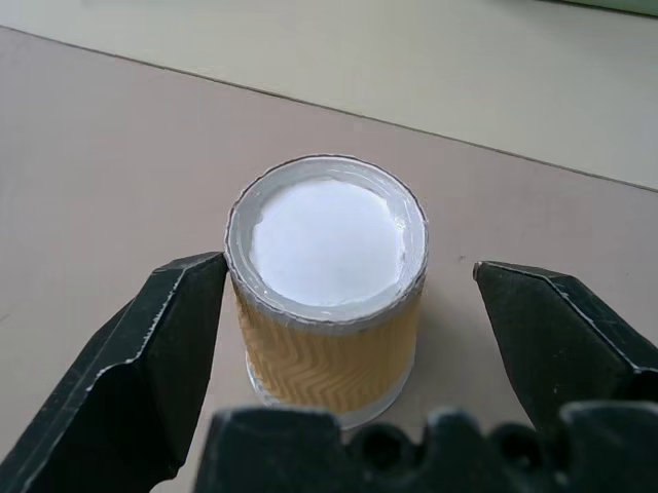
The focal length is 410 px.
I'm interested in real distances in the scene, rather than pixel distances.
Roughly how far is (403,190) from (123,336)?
8.5cm

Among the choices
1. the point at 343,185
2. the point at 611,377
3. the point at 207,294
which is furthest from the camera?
the point at 343,185

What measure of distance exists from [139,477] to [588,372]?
7.2cm

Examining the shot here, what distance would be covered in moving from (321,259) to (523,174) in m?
0.159

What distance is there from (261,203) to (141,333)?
0.177 feet

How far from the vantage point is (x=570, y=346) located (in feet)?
0.222

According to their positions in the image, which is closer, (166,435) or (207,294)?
(166,435)

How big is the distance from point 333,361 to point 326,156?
6.4 cm

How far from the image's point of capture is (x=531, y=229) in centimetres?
18.7

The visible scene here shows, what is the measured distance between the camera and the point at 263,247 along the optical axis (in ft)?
0.324

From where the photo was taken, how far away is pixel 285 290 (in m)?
0.092

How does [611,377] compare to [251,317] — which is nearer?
[611,377]

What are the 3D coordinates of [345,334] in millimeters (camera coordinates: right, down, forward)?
(5, 20, 92)

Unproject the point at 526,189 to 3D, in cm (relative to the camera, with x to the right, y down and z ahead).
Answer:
(10.2, -2.8, 20.3)

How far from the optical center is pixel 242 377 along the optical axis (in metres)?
0.155

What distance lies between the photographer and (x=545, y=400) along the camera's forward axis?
2.90 inches

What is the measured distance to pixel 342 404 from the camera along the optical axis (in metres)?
0.115

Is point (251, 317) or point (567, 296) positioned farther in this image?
point (251, 317)

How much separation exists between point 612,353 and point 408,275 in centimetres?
4.3

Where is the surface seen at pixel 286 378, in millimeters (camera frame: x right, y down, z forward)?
(-10, 36, 110)

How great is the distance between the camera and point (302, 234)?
101mm

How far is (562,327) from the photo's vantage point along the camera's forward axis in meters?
0.069

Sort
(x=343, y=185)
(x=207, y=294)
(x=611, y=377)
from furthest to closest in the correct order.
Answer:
(x=343, y=185)
(x=207, y=294)
(x=611, y=377)
